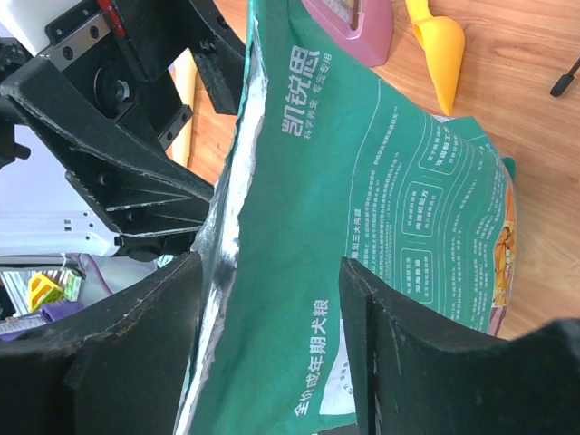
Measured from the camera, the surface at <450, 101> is 42 centimetres away.
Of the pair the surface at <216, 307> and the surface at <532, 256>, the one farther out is the surface at <532, 256>.
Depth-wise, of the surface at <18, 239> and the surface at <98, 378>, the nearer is the surface at <98, 378>.
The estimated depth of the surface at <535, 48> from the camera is 41 centimetres.
